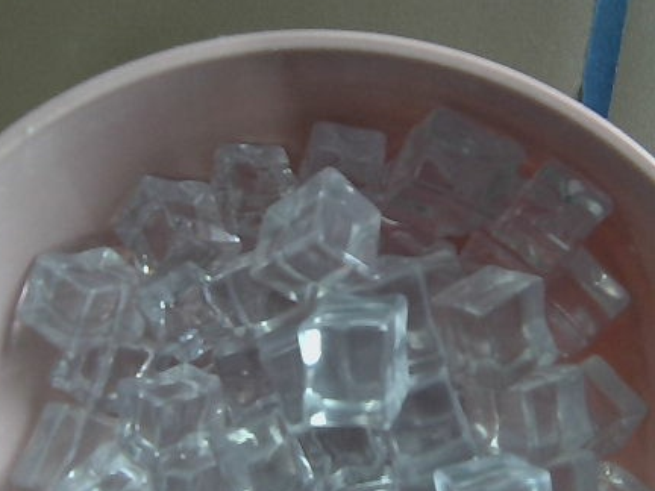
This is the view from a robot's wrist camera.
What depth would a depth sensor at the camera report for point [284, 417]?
18.1 centimetres

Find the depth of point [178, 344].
18.8 centimetres

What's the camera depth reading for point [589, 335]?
18.0 centimetres

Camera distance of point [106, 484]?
18.9 centimetres

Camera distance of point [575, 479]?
17.4 centimetres

